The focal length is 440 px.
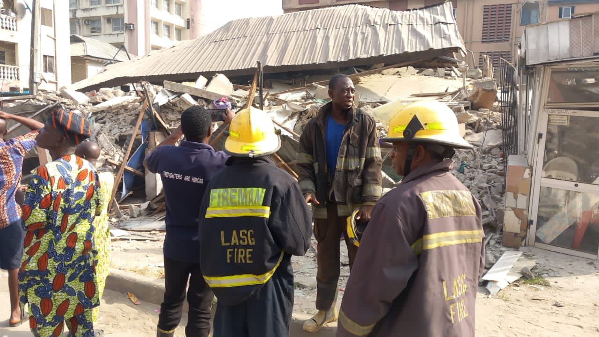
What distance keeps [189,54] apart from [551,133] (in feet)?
44.8

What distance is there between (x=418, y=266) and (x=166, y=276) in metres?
1.88

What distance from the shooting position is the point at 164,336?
2.95 m

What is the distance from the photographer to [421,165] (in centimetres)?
176

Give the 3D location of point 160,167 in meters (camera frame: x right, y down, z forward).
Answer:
(-0.90, 0.00, 2.87)

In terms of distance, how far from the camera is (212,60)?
15359mm

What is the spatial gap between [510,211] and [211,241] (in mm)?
4697

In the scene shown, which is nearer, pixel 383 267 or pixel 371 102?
pixel 383 267

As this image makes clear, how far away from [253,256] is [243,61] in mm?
13265

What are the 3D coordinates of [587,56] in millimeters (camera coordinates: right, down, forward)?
(3157, -1229, 4816)

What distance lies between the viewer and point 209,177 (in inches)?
109

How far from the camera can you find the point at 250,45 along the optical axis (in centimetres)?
1586

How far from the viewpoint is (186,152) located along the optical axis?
281 cm

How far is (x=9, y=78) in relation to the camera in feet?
81.9

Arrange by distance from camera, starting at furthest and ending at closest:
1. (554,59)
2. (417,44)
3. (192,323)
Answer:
(417,44) > (554,59) > (192,323)

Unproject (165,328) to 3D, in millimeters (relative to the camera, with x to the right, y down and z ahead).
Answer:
(-894, 1069, 2930)

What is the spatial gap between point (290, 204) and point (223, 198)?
0.35 meters

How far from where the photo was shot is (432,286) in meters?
1.63

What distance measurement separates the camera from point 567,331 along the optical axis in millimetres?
3756

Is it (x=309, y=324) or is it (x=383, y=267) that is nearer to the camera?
(x=383, y=267)

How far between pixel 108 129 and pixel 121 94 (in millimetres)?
4260

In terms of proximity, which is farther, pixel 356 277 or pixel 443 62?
pixel 443 62

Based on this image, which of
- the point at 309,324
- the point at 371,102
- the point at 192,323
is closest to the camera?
the point at 192,323
